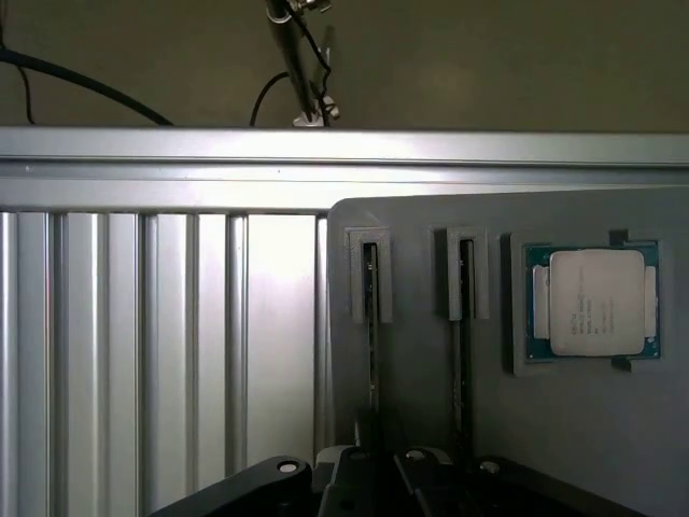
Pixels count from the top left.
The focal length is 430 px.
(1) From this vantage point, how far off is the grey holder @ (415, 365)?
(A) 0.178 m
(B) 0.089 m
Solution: A
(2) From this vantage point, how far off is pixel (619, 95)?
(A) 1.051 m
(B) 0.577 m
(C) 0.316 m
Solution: A
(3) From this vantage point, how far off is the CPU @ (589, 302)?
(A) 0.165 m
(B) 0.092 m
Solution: A
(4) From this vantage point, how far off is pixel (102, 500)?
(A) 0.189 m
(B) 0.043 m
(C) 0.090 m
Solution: A
